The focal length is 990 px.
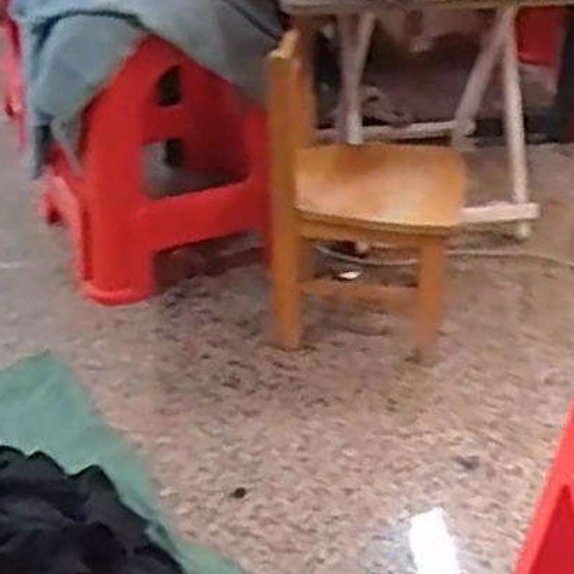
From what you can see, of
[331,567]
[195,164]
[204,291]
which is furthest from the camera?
[195,164]

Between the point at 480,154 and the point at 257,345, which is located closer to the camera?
the point at 257,345

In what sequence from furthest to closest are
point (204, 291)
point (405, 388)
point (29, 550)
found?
point (204, 291), point (405, 388), point (29, 550)

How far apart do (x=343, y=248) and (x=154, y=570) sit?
768 millimetres

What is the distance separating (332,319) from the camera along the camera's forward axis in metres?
1.65

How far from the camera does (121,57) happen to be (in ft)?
5.18

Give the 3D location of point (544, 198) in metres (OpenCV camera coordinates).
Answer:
(0.536, -0.183, 2.027)

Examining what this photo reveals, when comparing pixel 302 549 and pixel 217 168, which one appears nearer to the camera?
pixel 302 549

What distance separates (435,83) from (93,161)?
0.86 meters

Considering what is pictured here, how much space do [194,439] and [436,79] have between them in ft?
3.57

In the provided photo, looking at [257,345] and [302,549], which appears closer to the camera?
[302,549]

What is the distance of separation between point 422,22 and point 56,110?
44.83 inches

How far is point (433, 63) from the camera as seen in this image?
2129 millimetres

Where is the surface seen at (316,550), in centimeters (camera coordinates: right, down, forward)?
(3.9, 33.5, 127.4)

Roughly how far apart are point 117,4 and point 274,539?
0.82 m

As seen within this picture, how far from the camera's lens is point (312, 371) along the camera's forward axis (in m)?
1.56

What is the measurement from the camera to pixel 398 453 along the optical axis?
140.5 cm

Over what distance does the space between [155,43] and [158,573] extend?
2.581 ft

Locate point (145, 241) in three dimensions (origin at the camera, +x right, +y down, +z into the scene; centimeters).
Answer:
(-23.4, -7.6, 166.8)

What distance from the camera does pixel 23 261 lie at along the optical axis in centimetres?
183.8

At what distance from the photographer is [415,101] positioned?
2.16 m

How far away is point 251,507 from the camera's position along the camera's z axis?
1.33m

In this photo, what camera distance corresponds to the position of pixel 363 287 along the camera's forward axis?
1.76m
